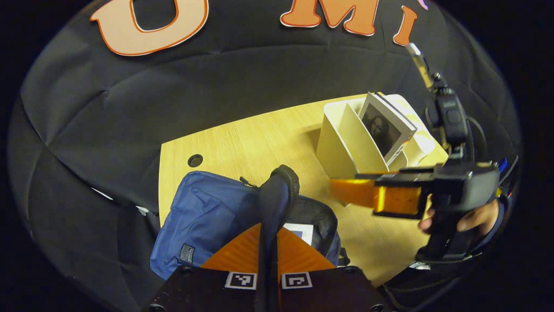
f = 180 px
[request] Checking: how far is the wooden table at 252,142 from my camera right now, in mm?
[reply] 602 mm.
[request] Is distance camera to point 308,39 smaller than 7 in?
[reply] No.
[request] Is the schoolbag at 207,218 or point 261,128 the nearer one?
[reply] The schoolbag at 207,218.
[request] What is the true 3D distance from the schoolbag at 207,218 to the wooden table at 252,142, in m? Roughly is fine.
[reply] 0.35 m.
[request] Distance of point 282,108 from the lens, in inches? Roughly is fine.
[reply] 27 in.
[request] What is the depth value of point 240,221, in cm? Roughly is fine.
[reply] 34 cm.
